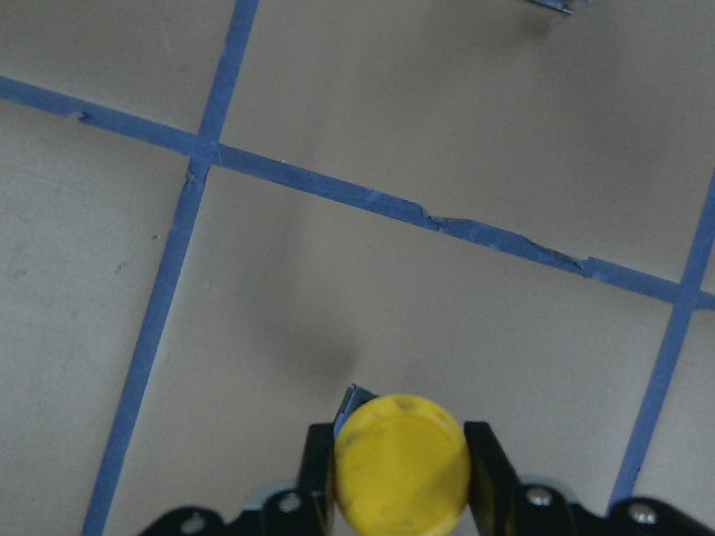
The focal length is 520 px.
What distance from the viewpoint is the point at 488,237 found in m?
0.24

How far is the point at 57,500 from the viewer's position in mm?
248

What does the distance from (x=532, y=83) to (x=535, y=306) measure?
105mm

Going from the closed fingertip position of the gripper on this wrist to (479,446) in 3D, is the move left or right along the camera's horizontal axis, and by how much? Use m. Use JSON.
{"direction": "right", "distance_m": 0.021}

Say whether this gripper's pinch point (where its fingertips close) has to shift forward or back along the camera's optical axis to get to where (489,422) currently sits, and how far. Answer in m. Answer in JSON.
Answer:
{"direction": "forward", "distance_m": 0.089}

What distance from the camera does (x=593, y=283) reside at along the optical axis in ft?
0.81

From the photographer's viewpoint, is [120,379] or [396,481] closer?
[396,481]

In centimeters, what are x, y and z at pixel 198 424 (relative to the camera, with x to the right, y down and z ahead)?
(-7.7, 7.5, 24.7)

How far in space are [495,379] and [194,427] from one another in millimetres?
145

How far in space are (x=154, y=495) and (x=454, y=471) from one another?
0.564 feet

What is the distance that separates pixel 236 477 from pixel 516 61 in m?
0.24

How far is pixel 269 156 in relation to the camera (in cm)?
24.2

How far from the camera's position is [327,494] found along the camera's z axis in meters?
0.13

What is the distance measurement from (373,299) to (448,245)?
0.04 metres

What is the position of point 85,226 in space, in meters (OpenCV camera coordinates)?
(-0.128, -0.020, 0.242)

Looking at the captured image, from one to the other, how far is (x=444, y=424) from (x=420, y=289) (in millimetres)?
105

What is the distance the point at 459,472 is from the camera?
0.14 m

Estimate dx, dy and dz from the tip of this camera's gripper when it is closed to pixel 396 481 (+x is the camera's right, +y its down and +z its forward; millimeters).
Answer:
(-2, 1, -19)

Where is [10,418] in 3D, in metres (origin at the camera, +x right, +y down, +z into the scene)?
(-0.166, 0.072, 0.246)

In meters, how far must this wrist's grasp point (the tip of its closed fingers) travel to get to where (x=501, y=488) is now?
0.05

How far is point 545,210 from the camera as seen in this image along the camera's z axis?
245 mm

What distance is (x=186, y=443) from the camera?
248 millimetres

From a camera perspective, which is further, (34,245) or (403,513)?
(34,245)

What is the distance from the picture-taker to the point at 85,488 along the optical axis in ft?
0.81

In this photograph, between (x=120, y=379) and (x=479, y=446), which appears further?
(x=120, y=379)
